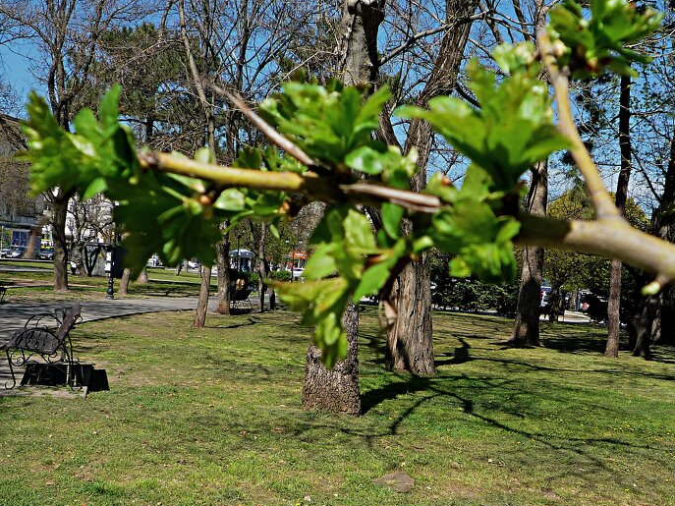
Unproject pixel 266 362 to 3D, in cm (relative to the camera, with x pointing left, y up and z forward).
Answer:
(149, -232, 1545)

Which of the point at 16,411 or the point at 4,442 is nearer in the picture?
the point at 4,442

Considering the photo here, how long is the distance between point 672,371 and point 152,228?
2218 centimetres

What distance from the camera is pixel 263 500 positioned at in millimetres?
6769

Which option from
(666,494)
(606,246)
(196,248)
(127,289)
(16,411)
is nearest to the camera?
(606,246)

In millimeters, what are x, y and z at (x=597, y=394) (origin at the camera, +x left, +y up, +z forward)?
(-5351, -2907, 14642)

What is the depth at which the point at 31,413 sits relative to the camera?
31.4ft

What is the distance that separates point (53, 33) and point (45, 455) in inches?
871

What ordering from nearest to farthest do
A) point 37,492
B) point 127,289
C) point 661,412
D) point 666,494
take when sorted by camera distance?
point 37,492 < point 666,494 < point 661,412 < point 127,289

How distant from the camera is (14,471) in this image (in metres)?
7.18

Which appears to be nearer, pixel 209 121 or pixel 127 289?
pixel 209 121

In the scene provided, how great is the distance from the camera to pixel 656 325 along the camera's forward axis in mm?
29197

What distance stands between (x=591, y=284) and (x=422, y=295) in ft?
93.5

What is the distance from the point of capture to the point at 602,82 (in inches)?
862

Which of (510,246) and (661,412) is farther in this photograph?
(661,412)

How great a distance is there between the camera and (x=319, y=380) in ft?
35.0

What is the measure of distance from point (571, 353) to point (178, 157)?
23817 millimetres

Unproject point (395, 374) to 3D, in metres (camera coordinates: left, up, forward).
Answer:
(-1.18, -2.47, 14.62)

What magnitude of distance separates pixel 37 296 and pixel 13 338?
53.1 ft

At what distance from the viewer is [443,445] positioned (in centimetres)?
929

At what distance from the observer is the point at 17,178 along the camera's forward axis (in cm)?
5148

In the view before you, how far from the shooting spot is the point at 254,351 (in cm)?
1720

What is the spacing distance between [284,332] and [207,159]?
68.8 ft
